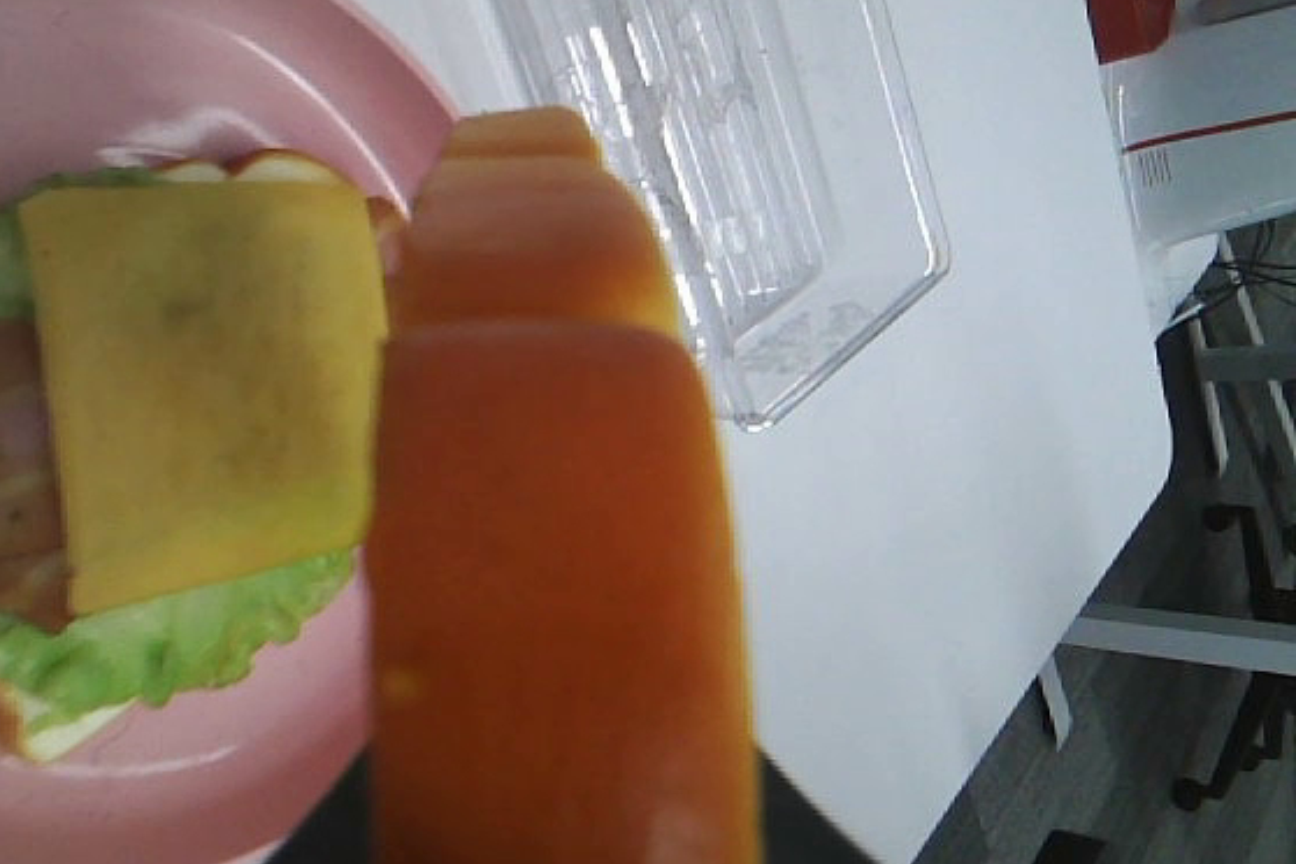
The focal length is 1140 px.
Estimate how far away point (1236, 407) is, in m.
2.88
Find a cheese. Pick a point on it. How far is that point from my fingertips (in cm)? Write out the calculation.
Where the fingertips would meet: pixel (547, 742), depth ≈ 12.1 cm
Cheese: pixel (210, 317), depth ≈ 25.0 cm
Ahead = object depth - fingertip depth = 25.0 - 12.1 = 12.9 cm
Right of the fingertips ≈ -7.3 cm
Down from the fingertips ≈ -5.9 cm
Total distance = √(ahead² + right² + down²) = √(12.9² + (-7.3)² + (-5.9)²) = 16.0 cm
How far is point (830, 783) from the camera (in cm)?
46.8
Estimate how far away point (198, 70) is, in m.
0.28
